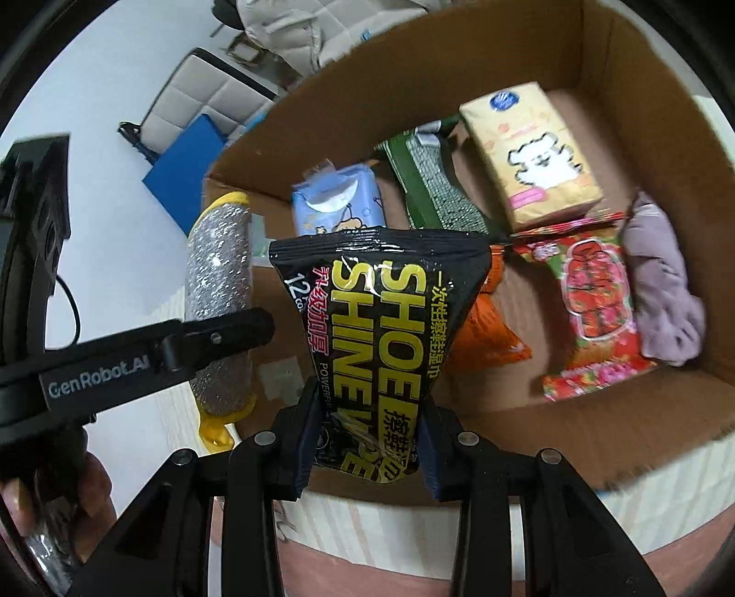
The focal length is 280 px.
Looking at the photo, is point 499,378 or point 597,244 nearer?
point 597,244

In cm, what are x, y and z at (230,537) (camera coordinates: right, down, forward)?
(-3.0, 5.0, 4.2)

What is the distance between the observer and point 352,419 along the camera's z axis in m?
0.10

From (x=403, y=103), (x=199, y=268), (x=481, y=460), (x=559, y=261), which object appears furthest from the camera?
(x=403, y=103)

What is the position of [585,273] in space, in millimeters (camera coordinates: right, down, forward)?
(127, -22, 127)

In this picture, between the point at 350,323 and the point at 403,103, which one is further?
the point at 403,103

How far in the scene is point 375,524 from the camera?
0.25 metres

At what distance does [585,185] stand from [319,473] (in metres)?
0.24

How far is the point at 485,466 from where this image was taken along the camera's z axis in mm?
63

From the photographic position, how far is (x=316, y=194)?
20.8 centimetres

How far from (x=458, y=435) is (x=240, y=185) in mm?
239

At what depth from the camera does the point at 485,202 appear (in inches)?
7.14

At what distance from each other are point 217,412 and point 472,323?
0.15m

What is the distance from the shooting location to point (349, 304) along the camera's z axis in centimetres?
8.5

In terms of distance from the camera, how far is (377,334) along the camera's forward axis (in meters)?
0.09

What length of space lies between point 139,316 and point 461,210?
2.503 feet

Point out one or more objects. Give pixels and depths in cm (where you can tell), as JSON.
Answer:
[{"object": "red packet", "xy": [592, 302], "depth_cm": 12.4}, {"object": "lilac cloth", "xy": [662, 285]}, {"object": "sponge", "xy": [220, 275]}]

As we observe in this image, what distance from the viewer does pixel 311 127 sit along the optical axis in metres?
0.17
